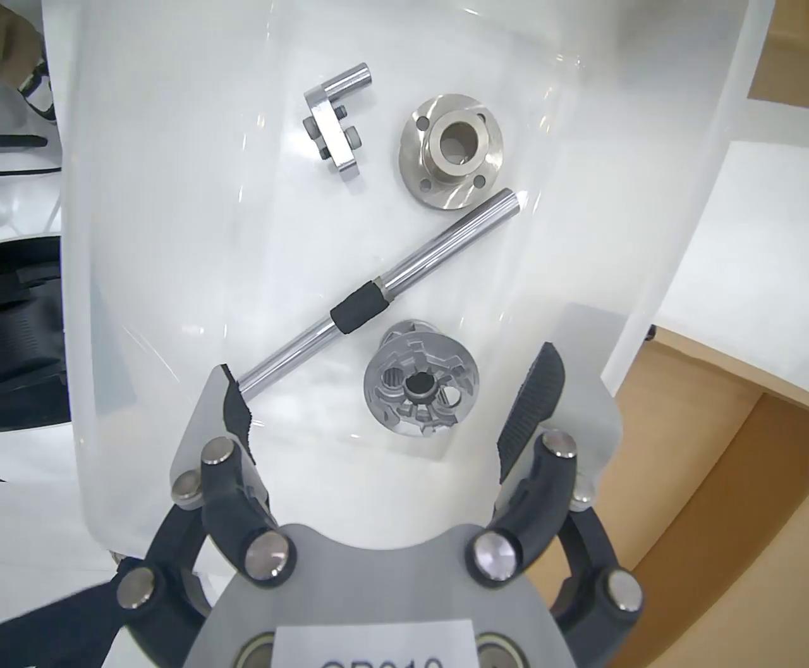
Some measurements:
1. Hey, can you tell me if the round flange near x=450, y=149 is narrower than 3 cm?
no
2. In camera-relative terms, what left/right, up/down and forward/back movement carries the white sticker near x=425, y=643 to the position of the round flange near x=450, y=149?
right by 2.7 cm, up by 15.3 cm and forward by 11.9 cm
